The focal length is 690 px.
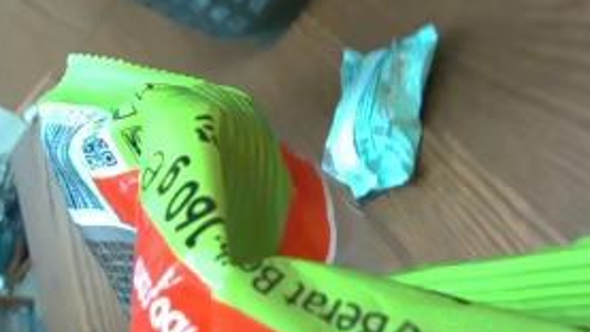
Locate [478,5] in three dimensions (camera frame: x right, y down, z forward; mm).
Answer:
(130, -115, 490)

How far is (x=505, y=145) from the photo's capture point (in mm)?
439

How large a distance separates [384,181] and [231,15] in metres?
0.208

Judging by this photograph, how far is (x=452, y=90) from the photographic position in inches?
18.94

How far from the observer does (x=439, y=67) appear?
0.494 meters

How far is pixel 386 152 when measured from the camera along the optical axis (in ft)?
1.494

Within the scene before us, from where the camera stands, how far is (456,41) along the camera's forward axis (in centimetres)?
49.2

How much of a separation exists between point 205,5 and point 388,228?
0.237 metres

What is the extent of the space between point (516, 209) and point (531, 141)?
43 millimetres

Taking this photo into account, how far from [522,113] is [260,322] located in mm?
402

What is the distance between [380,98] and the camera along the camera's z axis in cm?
46.3

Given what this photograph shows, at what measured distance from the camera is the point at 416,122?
47.3 centimetres

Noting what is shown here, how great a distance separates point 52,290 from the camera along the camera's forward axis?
29.24 inches

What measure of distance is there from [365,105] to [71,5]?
583mm

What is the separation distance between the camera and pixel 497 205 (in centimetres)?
42.9

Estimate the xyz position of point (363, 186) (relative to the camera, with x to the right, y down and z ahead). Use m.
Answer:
(0.045, 0.013, 0.474)

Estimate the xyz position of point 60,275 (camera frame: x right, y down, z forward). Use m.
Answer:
(-0.251, 0.117, 0.740)
